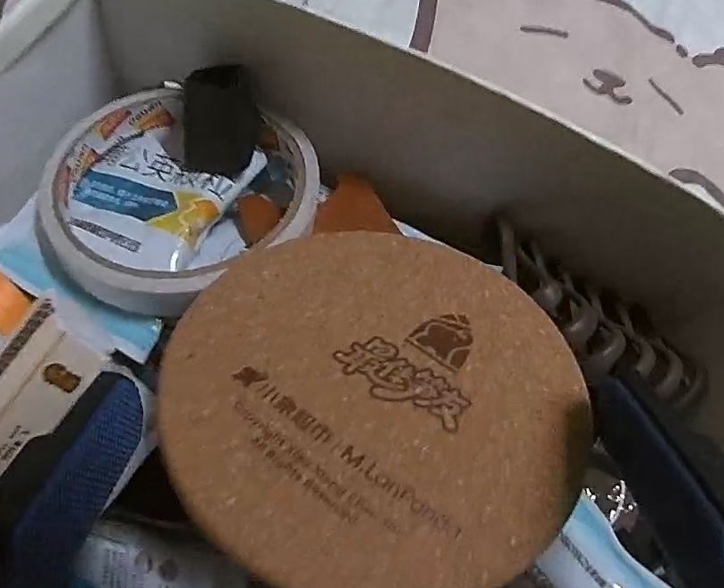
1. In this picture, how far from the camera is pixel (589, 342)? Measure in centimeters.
Approximately 15.2 cm.
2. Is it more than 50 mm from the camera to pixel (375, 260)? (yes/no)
Yes.
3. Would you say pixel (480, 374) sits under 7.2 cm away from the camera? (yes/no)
No.
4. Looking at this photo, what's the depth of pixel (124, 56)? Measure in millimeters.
The depth is 178 mm.
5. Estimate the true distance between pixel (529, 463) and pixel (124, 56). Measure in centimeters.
Around 18.9 cm, point to point.
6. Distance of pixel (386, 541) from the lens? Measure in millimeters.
89 mm.
